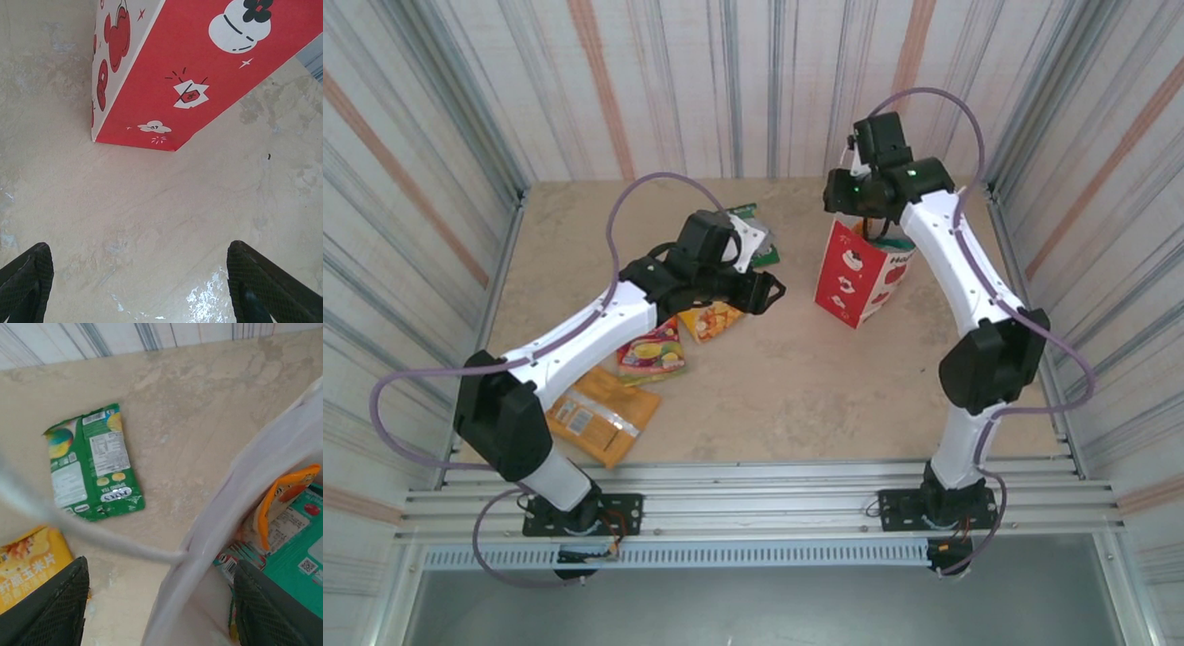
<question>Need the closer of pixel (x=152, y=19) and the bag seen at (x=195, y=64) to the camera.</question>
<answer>pixel (x=152, y=19)</answer>
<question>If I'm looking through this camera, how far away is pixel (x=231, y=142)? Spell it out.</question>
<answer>forty-one centimetres</answer>
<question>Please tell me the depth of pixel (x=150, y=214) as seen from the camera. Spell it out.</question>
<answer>thirty-two centimetres</answer>
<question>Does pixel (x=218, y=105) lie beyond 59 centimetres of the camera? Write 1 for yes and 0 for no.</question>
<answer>0</answer>
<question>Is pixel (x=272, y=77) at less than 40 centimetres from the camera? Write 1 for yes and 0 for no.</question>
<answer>0</answer>
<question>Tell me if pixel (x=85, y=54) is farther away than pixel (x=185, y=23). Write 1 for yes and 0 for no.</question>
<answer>1</answer>
